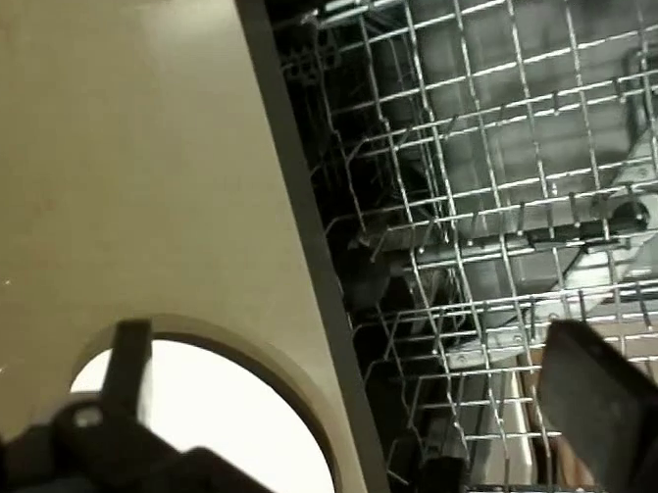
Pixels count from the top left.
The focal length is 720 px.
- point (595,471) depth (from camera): 5.8 inches
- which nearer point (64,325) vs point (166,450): Point (166,450)
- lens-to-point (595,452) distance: 5.8 inches
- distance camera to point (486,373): 32.2 inches
